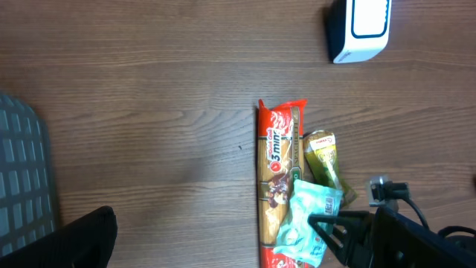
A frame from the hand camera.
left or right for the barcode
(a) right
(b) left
a
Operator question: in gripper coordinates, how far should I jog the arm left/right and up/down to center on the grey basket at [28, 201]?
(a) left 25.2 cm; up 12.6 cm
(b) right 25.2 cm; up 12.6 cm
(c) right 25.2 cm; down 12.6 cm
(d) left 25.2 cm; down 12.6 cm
d
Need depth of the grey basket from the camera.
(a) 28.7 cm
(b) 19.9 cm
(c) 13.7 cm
a
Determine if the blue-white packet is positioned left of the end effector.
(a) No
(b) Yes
a
